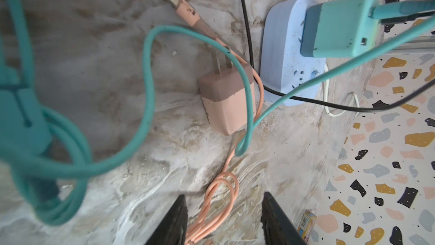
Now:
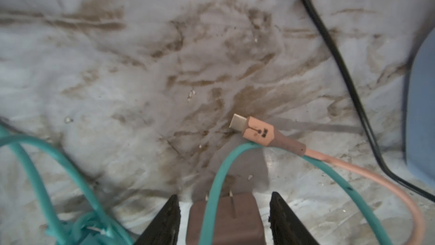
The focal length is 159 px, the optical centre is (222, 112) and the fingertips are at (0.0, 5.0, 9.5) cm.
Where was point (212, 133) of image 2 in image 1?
out of view
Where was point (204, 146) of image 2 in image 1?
out of view
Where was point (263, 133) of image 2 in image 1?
[193, 12]
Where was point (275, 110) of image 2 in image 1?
[203, 2]
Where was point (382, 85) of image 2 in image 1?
[254, 27]
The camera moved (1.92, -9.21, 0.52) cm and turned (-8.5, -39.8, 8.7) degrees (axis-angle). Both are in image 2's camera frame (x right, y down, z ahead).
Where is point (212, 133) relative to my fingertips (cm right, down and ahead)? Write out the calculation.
Same point in image 1: out of view, so can't triangulate
Depth ≈ 8.6 cm
Right of the camera = (x - centre x) * depth / focal length = (212 - 222) * 8.6 / 159 = -0.5 cm
Down from the camera = (y - centre y) * depth / focal length = (133 - 112) * 8.6 / 159 = 1.1 cm
Offset = (right, down, depth) - fingertips = (-0.5, 1.1, 8.6) - (0.0, 5.0, 9.5) = (-0.5, -3.9, -0.9) cm
If I closed now, would that point be between the fingertips? no
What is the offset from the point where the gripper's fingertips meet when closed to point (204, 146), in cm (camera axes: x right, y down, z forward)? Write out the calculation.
Same point in image 1: out of view, so can't triangulate
Depth ≈ 8.8 cm
Right of the camera = (x - centre x) * depth / focal length = (204 - 222) * 8.8 / 159 = -1.0 cm
Down from the camera = (y - centre y) * depth / focal length = (146 - 112) * 8.8 / 159 = 1.9 cm
Offset = (right, down, depth) - fingertips = (-1.0, 1.9, 8.8) - (0.0, 5.0, 9.5) = (-1.0, -3.1, -0.7) cm
If I closed now, would that point be between the fingertips? no
